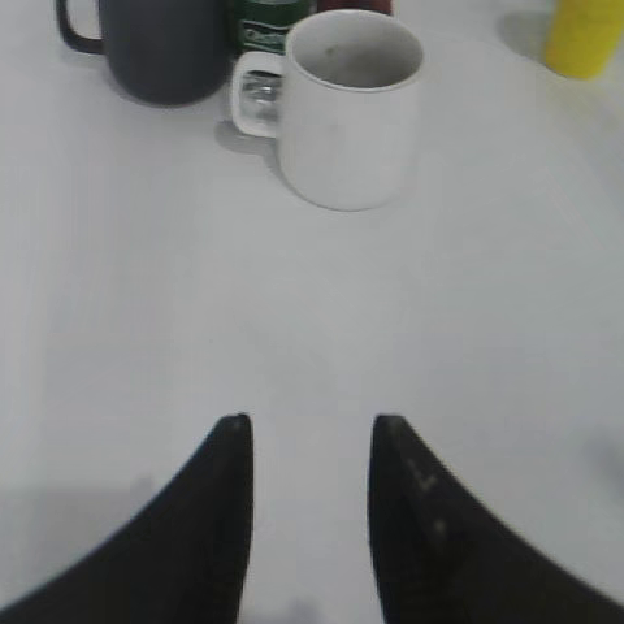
- Fingertips: closer than 20 inches to the dark grey mug seen at (164, 48)? True or false?
- True
- Gripper needs to face the white cup. What's the shift across and up/down? Tell me briefly.
- Move the gripper 1 inch to the right and 2 inches up.
- I need to line up with the white handle. How far sideways? Tell me briefly.
- Probably 1 inch to the left.
- Quick check: fingertips to the white handle, along the approach axis, how far? Tell me briefly.
- 12 inches from the fingertips.
